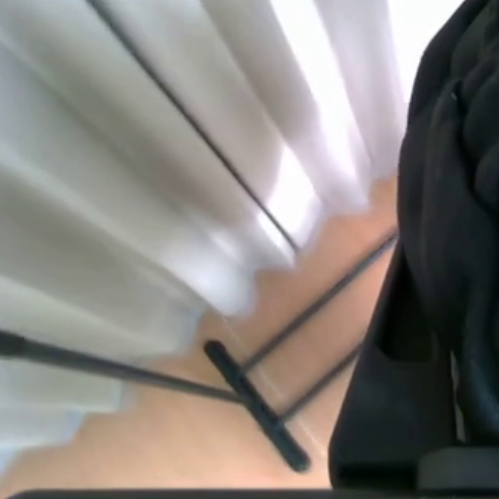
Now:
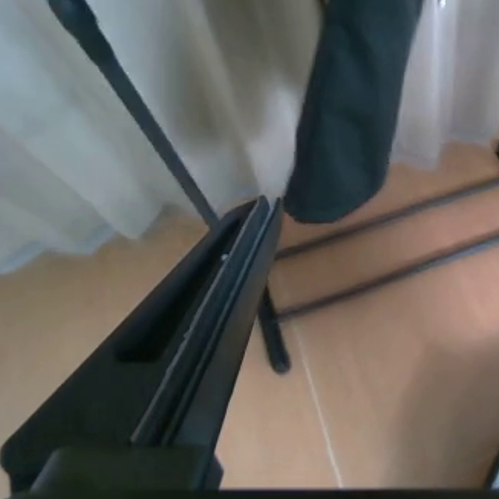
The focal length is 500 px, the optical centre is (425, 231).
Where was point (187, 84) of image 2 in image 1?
[102, 257]
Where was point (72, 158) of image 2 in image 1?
[13, 369]
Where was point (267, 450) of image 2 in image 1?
out of view
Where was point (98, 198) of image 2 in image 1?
[56, 386]
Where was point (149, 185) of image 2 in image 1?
[101, 348]
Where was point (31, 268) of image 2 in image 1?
[13, 467]
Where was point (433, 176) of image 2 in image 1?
[374, 221]
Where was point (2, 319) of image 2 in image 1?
out of view
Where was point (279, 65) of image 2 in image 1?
[186, 197]
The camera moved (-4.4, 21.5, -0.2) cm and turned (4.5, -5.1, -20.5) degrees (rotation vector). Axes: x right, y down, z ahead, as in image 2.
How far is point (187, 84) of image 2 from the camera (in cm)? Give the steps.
Same point in image 1: (102, 257)
Lens distortion: too large to triangulate
Estimated depth ~ 99.5 cm
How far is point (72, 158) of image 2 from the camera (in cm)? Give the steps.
Same point in image 1: (13, 369)
Lens distortion: too large to triangulate
Estimated depth ~ 101.9 cm
